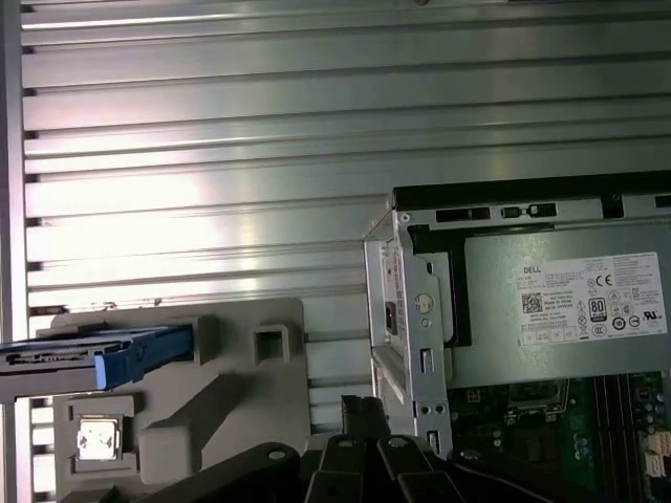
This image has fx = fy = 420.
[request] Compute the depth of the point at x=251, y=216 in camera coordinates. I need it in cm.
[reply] 37.0 centimeters.
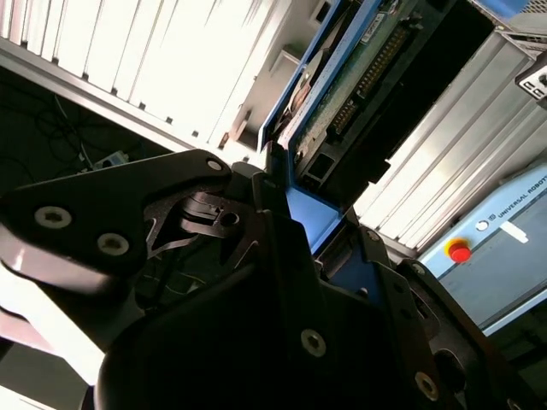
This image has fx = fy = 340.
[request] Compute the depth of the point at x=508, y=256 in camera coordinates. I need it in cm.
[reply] 52.1 centimeters.
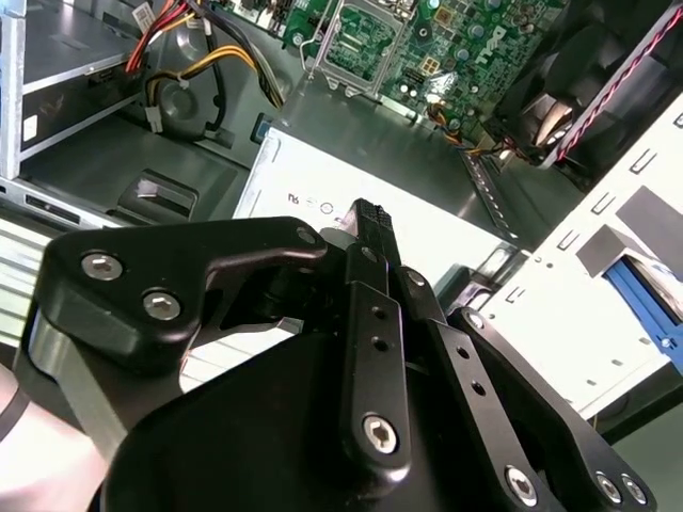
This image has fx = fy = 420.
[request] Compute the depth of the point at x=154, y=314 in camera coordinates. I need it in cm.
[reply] 6.9 centimeters.
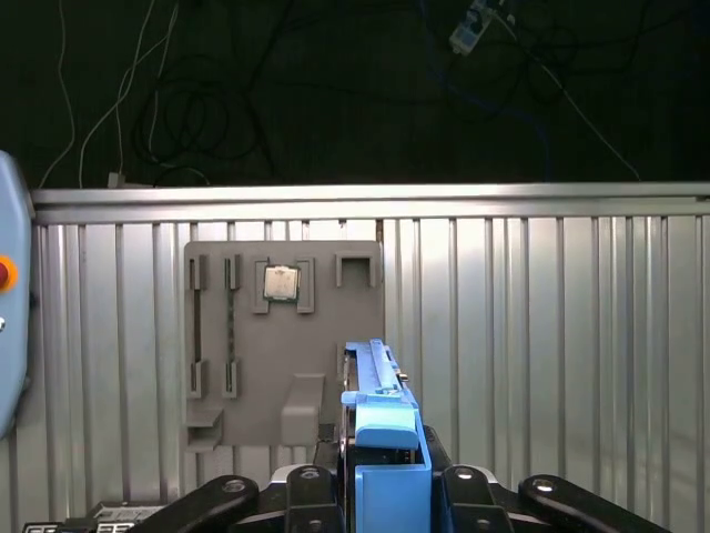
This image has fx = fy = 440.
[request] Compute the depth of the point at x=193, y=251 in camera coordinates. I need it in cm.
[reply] 45.9 centimeters.
